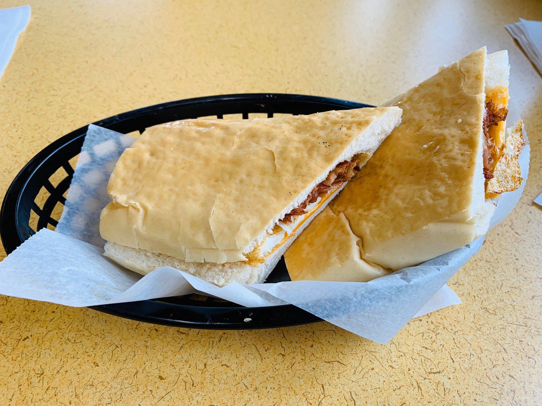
What is the longest dimension of the sandwich near [232, 188] (centimetres)? 16.3
Determine the physical width of the sandwich near [232, 188]. I need it in centimetres. 8.8
